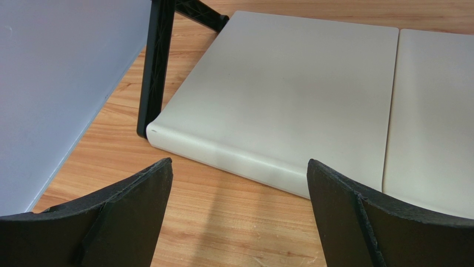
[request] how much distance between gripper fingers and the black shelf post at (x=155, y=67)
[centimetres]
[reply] 15.2 cm
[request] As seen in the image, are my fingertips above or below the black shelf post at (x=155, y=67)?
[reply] below
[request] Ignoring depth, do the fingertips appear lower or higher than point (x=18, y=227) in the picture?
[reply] higher
